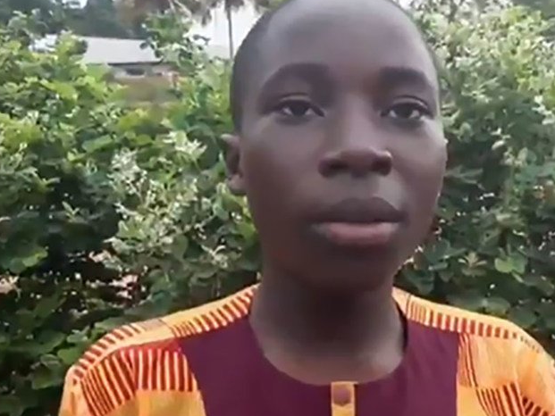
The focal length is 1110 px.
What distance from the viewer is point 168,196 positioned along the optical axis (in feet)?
5.84

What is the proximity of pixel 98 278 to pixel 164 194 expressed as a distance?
0.34m

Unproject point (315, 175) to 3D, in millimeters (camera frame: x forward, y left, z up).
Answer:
(786, -27, 23)

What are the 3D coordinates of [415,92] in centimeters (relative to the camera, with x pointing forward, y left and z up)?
(84, -10, 9)

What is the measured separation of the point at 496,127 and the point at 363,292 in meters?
1.02

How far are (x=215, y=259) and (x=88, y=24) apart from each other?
891mm

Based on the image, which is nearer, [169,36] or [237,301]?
[237,301]

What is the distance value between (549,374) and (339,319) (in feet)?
0.76

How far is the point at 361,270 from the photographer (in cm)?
80

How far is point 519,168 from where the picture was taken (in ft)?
5.82

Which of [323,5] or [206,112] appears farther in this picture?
[206,112]

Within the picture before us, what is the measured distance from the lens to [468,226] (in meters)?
1.79

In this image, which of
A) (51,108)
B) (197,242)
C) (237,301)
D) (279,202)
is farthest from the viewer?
(51,108)

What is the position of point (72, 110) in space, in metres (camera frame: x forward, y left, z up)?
(2.16, 0.40, 0.19)

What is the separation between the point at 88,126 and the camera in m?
2.09

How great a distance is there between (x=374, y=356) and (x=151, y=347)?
181 mm

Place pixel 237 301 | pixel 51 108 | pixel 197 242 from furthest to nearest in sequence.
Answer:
1. pixel 51 108
2. pixel 197 242
3. pixel 237 301

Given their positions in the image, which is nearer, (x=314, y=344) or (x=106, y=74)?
(x=314, y=344)

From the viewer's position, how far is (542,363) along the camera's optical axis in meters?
0.99

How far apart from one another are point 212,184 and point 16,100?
0.67m

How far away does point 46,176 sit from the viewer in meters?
2.01

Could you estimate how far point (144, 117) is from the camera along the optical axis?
2.01 metres

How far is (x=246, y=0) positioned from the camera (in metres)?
1.90
